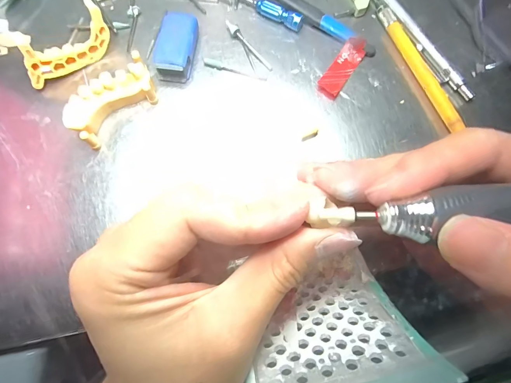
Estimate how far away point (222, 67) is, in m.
0.211
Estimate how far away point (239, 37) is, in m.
0.215
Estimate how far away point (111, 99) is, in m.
0.187
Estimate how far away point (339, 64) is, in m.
0.208
